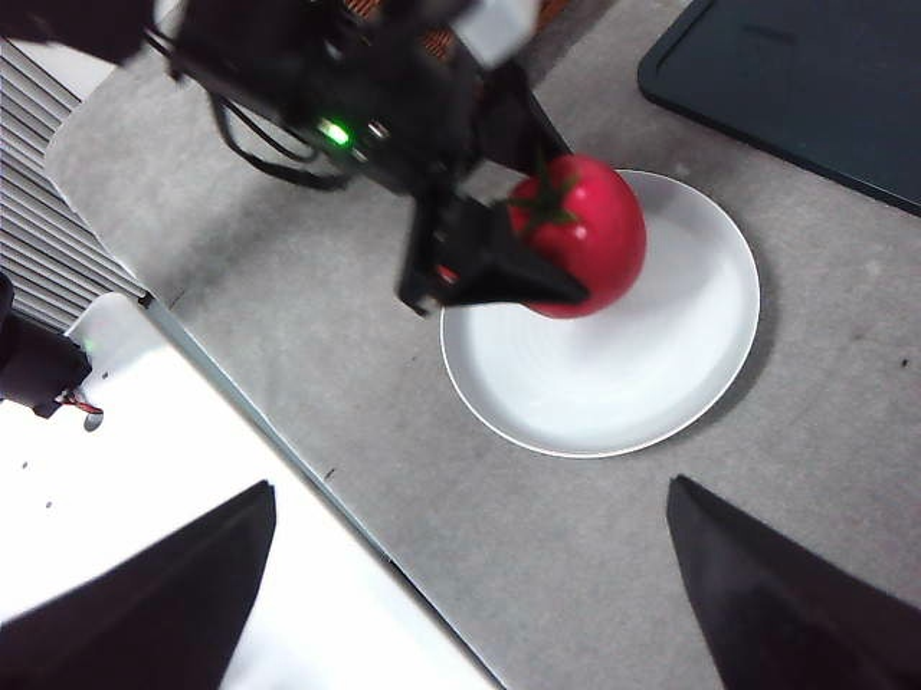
**Are the robot's fingers to the left of the tomato seen at column 584, row 229? True or false?**
True.

**Does the gripper move toward the plate seen at column 648, row 374 when it travels right? True or false?**
True.

**Which direction in the image, down or up, should the plate seen at column 648, row 374 be moved toward the tomato seen at column 584, row 229?**
Up.

